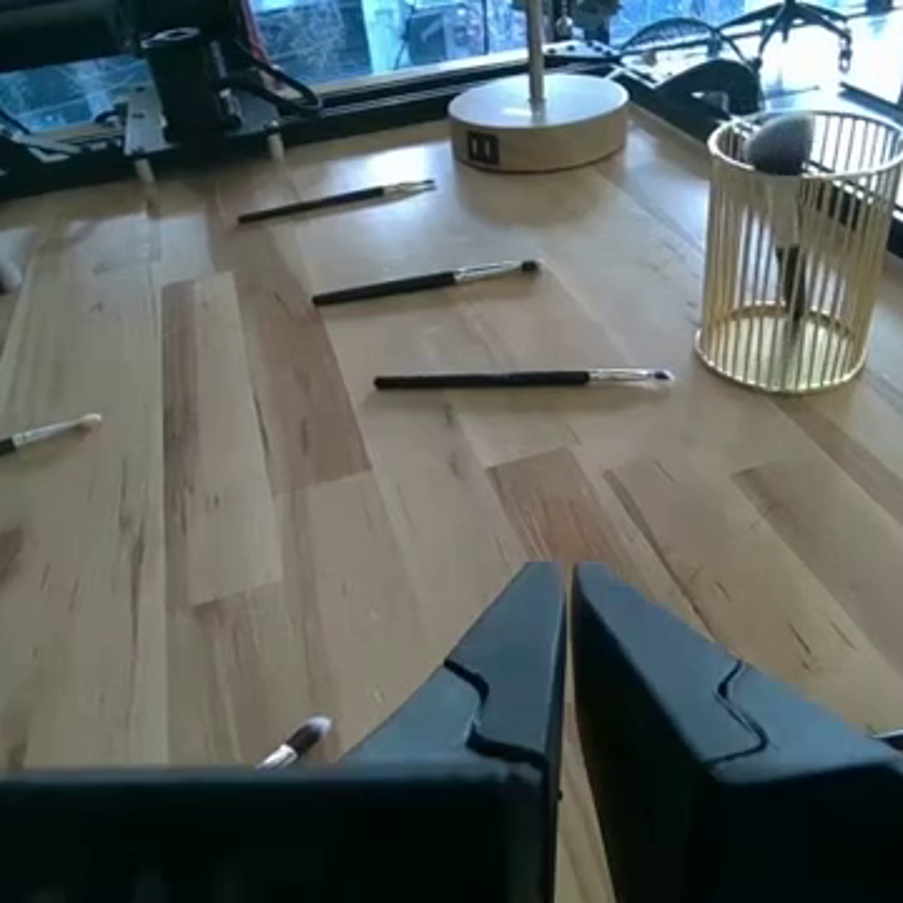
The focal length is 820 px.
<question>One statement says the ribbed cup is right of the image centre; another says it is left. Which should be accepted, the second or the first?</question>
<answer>The first</answer>
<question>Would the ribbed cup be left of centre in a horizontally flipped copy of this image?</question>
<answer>Yes</answer>
